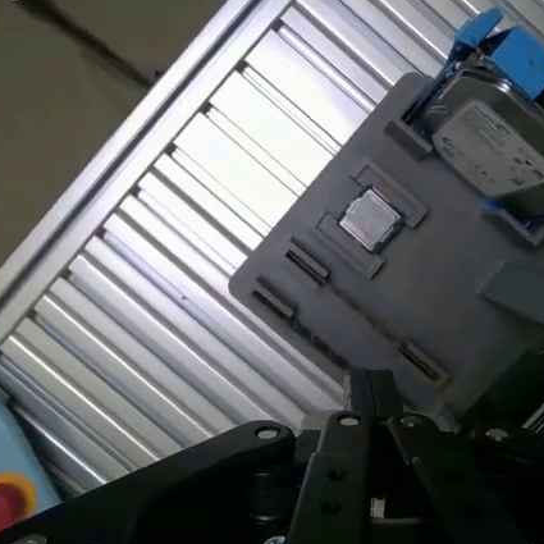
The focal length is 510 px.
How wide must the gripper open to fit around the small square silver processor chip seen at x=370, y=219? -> About 1.4 inches
